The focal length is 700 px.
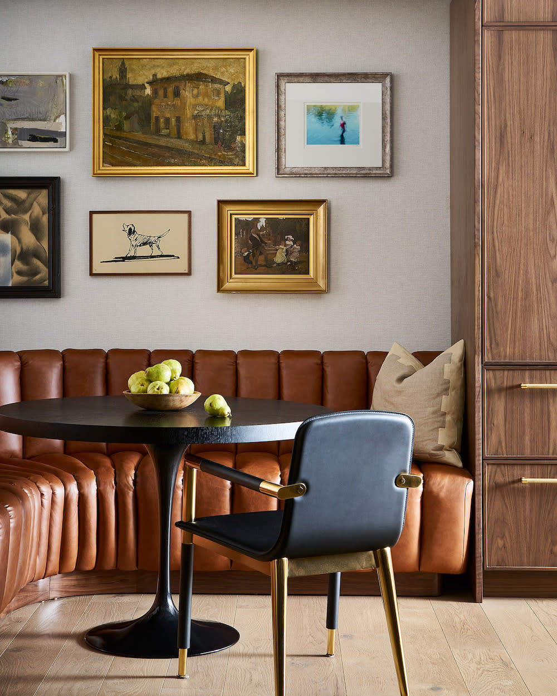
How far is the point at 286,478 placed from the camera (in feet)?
9.27

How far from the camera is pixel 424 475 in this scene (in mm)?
2832

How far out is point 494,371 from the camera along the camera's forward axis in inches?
113

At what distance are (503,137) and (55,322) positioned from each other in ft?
7.61

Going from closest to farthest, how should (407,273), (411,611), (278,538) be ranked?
(278,538), (411,611), (407,273)

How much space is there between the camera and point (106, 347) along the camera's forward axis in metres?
3.62

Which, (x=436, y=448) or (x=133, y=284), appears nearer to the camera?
(x=436, y=448)

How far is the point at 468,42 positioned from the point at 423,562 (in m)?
2.22

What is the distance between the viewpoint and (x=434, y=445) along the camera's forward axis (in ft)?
9.68

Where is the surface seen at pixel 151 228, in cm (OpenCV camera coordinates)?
(-65, -62, 361)

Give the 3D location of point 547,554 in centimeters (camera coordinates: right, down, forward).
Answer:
(109, 84, 285)

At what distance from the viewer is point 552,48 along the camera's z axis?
288 cm

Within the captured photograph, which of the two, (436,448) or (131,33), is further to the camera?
(131,33)

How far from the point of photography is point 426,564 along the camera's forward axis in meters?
2.80

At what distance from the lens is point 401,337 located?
3.61 m

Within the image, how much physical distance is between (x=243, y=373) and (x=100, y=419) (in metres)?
1.37

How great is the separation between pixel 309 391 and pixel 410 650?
1.31 metres

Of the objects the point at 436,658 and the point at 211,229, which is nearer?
the point at 436,658

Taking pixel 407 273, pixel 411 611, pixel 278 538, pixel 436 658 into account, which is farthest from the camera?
pixel 407 273

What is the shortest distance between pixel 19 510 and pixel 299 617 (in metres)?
1.09

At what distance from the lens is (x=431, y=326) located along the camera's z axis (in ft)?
11.8

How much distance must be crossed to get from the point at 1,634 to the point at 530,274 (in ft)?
7.92

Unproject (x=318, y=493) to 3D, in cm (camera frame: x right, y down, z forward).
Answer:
(10, 35, 169)
